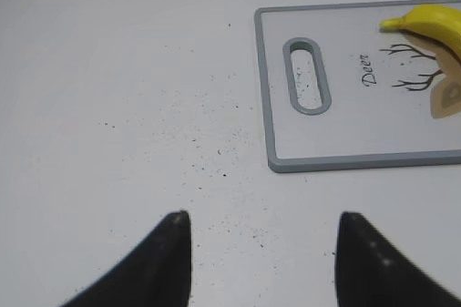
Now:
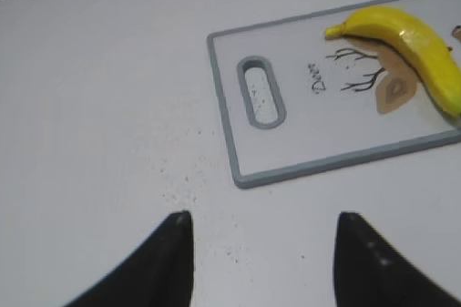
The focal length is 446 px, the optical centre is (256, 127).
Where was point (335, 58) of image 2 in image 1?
[390, 53]
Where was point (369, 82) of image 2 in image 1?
[424, 83]
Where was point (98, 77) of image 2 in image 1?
[139, 34]
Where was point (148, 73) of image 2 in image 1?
[190, 38]
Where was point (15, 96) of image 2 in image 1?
[51, 39]
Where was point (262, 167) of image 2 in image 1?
[300, 153]
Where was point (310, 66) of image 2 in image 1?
[362, 56]
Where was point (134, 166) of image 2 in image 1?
[166, 131]
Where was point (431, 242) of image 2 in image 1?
out of view
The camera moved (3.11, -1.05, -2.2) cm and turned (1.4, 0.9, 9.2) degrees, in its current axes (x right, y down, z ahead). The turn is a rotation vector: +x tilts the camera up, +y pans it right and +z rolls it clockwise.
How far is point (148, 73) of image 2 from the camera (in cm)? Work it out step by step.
In image 1: (190, 38)
Lens distortion: small
Corrected for the turn = (190, 38) rotated by (-1.4, -0.9, -9.2) degrees = (171, 61)
Disparity in x = 171 - 148 = 23 px
Pixels from centre = 171 - 256 = -85 px
Depth = (focal length * move right - pixels from centre * move ahead) / disparity = (446 * 3.11 - (-85) * (-2.2)) / 23 = (1387.06 - 187) / 23 = 1200.06 / 23 = 52.2 cm
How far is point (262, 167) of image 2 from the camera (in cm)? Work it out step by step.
In image 1: (300, 153)
Lens distortion: small
Corrected for the turn = (300, 153) rotated by (-1.4, -0.9, -9.2) degrees = (297, 157)
Disparity in x = 297 - 262 = 35 px
Pixels from centre = 297 - 256 = 41 px
Depth = (focal length * move right - pixels from centre * move ahead) / disparity = (446 * 3.11 - 41 * (-2.2)) / 35 = (1387.06 - (-90.2)) / 35 = 1477.26 / 35 = 42.2 cm
